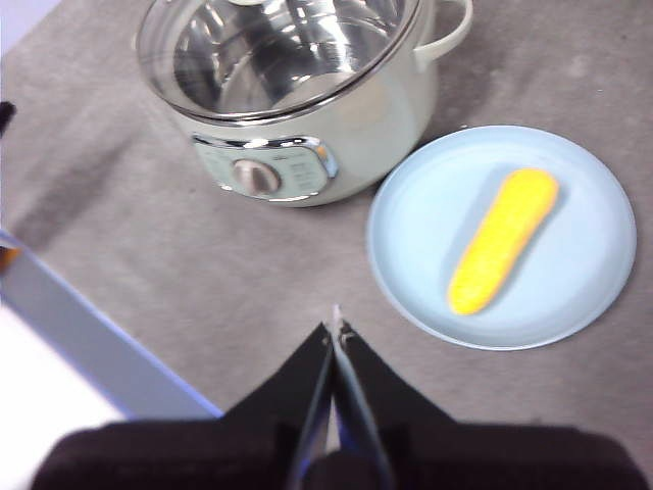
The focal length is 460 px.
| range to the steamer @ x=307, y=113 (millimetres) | 329 |
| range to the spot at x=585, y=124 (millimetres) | 419 |
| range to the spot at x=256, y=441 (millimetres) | 55 |
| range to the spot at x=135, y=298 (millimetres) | 452 |
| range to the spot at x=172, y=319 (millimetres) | 431 |
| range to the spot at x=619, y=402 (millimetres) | 317 |
